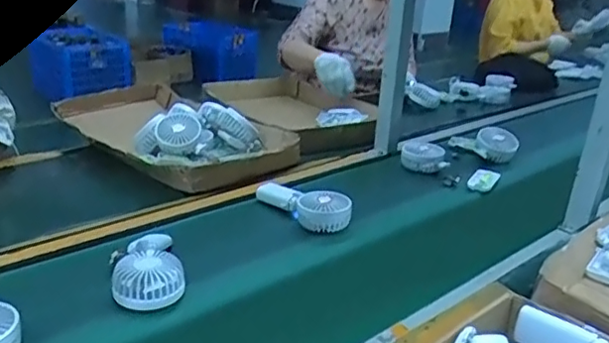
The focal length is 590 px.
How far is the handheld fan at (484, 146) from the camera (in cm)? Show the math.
Edges: (451, 137), (513, 157)
True size ≈ 14.8 cm
Size in the image = √((513 − 451)² + (157 − 137)²) = 65 px
Distance from the camera = focal length × true size / size in the image = 590 × 14.8 / 65 = 134.3 cm
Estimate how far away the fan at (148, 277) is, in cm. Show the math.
Edges: (149, 233), (149, 311)
True size ≈ 10.0 cm
Size in the image = 311 − 233 = 78 px
Distance from the camera = focal length × true size / size in the image = 590 × 10.0 / 78 = 75.6 cm
